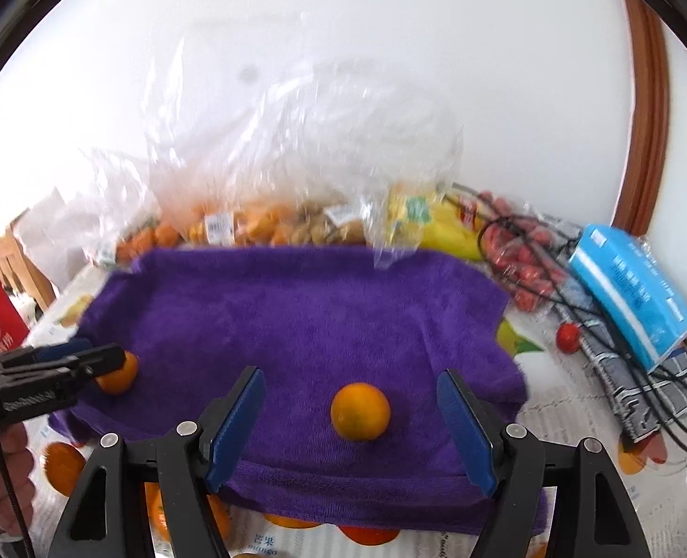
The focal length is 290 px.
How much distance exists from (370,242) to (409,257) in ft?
0.12

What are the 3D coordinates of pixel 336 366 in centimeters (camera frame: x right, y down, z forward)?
(-0.5, 6.2, 19.7)

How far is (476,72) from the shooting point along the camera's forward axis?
28.6cm

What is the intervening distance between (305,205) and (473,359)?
0.826ft

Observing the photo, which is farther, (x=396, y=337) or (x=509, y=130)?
(x=509, y=130)

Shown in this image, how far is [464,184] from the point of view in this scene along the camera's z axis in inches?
15.24

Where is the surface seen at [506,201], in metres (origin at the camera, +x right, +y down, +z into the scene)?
(0.218, -0.108, 0.335)

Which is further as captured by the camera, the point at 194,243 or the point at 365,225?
the point at 194,243

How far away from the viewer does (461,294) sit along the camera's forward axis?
205 mm

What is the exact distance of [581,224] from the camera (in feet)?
1.24

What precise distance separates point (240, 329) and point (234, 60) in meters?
0.25

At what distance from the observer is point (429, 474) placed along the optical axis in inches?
4.89

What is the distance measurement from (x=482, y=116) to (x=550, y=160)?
0.13 m

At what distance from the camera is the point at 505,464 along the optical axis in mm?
57

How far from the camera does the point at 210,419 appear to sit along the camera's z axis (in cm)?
7.3

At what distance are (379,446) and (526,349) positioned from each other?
143 millimetres

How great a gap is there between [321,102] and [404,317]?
192 millimetres

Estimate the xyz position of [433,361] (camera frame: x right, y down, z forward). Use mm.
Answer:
(62, 57, 187)

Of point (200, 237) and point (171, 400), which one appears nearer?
point (171, 400)

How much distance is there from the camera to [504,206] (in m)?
0.32

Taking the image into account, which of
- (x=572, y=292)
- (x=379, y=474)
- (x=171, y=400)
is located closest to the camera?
(x=379, y=474)

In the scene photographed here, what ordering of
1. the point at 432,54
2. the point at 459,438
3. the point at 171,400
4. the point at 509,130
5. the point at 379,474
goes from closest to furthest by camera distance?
1. the point at 459,438
2. the point at 379,474
3. the point at 171,400
4. the point at 432,54
5. the point at 509,130

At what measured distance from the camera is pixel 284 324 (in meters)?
0.23
